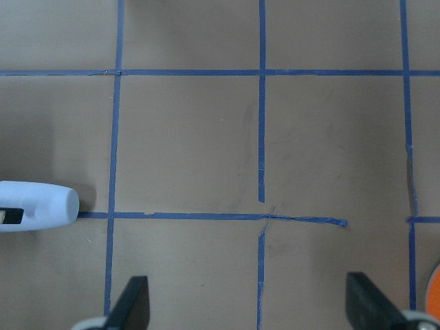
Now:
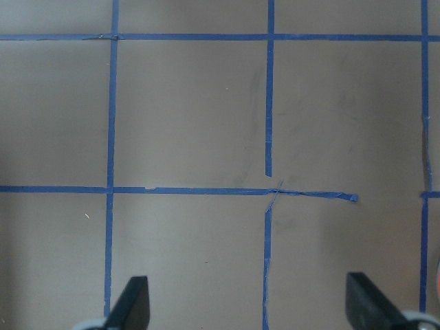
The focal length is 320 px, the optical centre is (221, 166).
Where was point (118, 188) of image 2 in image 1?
[119, 213]
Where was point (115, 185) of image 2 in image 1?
[116, 210]
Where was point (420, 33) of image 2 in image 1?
[401, 68]
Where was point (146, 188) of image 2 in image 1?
[145, 214]
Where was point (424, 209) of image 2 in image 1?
[411, 233]
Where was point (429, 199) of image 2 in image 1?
[415, 223]
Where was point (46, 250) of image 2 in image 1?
[49, 273]
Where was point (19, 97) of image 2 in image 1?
[28, 127]
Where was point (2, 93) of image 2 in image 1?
[12, 124]
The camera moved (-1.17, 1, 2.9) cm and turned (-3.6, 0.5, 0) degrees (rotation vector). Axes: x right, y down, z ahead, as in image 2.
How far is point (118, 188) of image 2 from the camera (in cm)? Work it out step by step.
In image 1: (119, 213)
Lens distortion: small
Without the rotation = (119, 213) rotated by (3.6, -0.5, 0) degrees = (117, 193)
Shift in y = 193 - 188 = 5 px, too small to triangulate
Estimated depth ~ 49.3 cm
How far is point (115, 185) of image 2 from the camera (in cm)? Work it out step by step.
In image 1: (116, 210)
Lens distortion: small
Without the rotation = (116, 210) rotated by (3.6, -0.5, 0) degrees = (114, 190)
Shift in y = 190 - 185 = 5 px, too small to triangulate
Estimated depth ~ 49.4 cm
